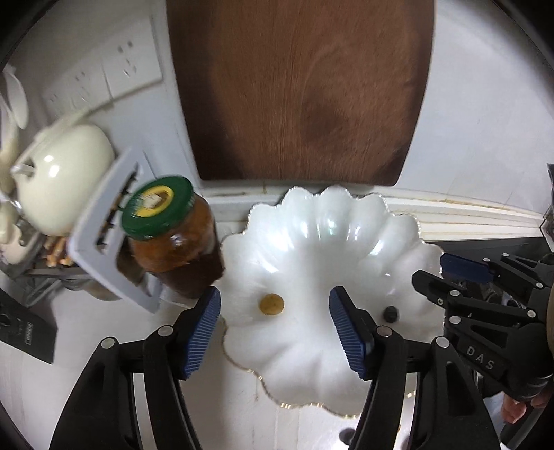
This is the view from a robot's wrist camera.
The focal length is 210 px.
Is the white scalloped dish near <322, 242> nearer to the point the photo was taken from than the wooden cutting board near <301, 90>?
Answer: no
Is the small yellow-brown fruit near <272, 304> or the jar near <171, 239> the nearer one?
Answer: jar
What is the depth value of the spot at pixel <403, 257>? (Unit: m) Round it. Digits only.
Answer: 0.26
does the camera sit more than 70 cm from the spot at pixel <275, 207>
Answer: no
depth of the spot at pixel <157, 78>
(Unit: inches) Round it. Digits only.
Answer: 7
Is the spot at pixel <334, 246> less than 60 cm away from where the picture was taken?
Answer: yes
